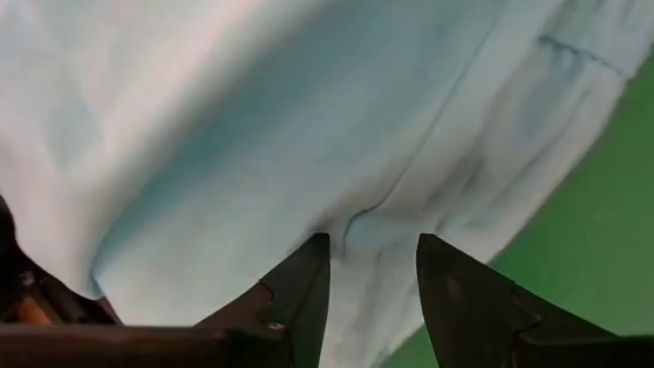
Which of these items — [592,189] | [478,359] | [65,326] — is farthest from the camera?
[592,189]

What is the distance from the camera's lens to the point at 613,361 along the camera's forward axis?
3.8 centimetres

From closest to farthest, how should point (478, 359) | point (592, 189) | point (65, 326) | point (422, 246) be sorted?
point (65, 326) < point (478, 359) < point (422, 246) < point (592, 189)

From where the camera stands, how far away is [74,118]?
0.106m

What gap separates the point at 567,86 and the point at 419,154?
0.052m

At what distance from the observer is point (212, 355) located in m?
0.035

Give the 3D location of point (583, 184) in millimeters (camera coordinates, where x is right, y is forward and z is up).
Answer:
(113, 167, 0)

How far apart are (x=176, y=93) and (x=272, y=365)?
2.85 inches

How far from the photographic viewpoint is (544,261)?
0.168 m

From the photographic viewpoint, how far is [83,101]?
0.347 feet

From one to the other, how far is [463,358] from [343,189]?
2.07 inches

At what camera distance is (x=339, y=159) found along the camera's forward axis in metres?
0.108

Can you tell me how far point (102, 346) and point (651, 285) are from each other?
0.202 metres

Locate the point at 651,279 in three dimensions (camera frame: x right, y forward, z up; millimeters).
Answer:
(137, 159, -40)

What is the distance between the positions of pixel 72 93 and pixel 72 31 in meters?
0.019

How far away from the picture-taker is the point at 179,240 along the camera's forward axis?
11.6 cm

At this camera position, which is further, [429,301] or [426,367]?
[426,367]

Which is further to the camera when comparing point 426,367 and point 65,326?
point 426,367

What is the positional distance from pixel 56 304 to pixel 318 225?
0.175m

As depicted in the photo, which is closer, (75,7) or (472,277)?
(472,277)

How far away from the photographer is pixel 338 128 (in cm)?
10.6

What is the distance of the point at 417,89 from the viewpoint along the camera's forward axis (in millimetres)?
106

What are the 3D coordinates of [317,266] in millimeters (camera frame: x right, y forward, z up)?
(-2, 81, -18)
